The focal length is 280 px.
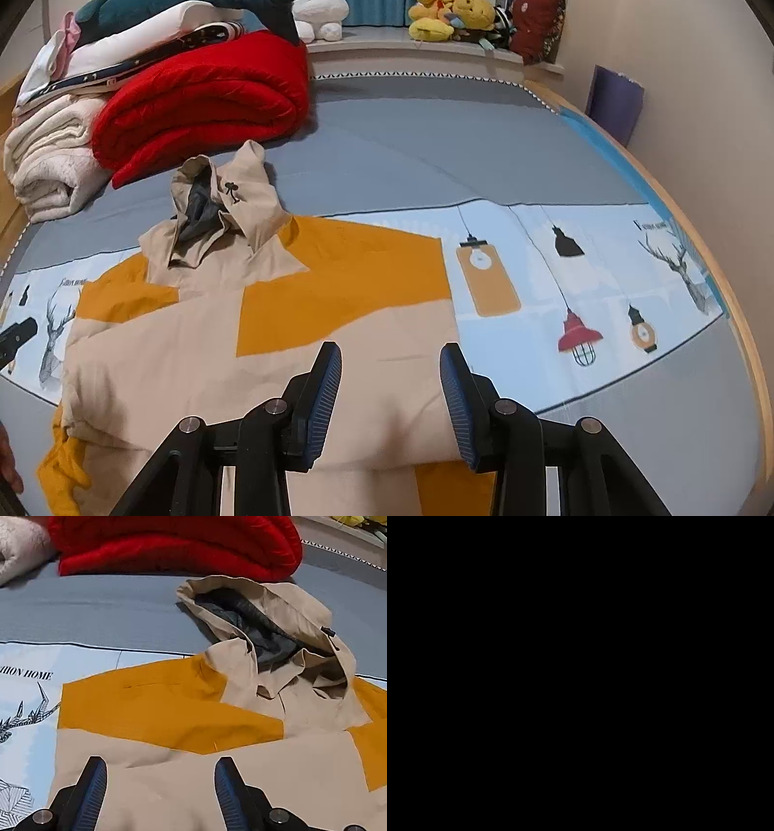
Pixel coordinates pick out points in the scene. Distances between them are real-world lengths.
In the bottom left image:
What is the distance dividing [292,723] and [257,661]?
0.092 metres

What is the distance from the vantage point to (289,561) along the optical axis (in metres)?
0.551

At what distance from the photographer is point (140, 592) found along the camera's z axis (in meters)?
0.525

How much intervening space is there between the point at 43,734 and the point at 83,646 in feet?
0.541

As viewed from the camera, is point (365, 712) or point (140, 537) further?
point (140, 537)

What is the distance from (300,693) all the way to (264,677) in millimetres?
59

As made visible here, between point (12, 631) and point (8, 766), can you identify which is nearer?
point (8, 766)

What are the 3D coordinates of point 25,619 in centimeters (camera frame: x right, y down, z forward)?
(-30.8, -10.6, 43.3)

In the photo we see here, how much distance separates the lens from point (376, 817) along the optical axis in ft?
0.810

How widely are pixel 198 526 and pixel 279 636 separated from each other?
0.950 ft

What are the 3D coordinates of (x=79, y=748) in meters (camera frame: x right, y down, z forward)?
(-0.113, 0.074, 0.248)

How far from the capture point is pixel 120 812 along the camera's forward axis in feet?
0.711

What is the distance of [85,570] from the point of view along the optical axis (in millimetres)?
545

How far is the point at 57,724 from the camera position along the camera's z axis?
10.80 inches

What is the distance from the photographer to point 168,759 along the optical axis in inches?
10.03

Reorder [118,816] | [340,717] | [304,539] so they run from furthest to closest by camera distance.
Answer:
[304,539] > [340,717] > [118,816]

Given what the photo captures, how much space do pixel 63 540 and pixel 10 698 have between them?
370 mm

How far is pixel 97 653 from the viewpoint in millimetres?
392

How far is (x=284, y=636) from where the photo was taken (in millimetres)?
383

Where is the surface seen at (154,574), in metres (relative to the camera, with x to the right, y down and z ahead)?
(-0.083, -0.222, 0.582)

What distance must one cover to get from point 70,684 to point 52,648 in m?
0.108

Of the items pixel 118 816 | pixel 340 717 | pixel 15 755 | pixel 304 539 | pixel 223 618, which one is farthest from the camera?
pixel 304 539

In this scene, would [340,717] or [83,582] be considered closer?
[340,717]
